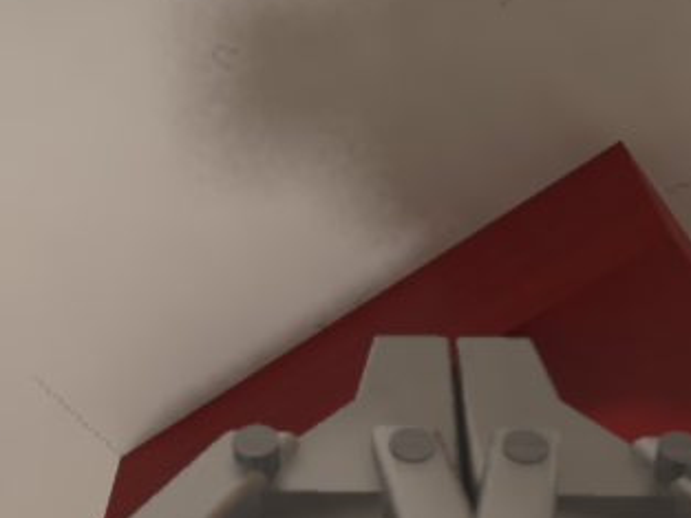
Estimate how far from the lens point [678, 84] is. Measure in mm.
140 mm
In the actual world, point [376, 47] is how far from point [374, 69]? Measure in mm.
3 mm
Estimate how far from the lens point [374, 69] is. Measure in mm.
139 mm
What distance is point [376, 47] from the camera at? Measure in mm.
137 mm
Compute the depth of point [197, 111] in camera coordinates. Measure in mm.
142 mm
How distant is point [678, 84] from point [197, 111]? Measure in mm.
64 mm
